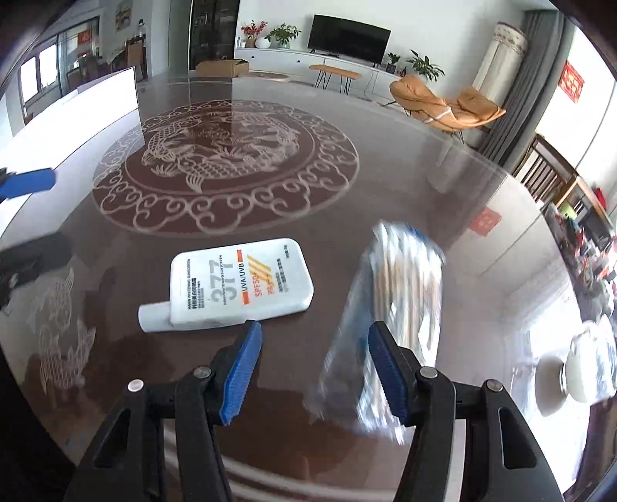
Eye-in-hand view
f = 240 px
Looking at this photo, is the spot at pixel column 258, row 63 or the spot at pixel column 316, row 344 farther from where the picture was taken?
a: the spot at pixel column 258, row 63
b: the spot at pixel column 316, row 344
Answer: a
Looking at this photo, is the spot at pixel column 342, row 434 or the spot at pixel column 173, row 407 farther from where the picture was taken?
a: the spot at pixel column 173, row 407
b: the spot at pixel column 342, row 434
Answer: b
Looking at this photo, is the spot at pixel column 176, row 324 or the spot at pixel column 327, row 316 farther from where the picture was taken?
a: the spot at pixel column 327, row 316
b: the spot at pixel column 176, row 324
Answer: a
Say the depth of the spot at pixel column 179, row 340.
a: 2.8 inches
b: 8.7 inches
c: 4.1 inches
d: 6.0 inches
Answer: d
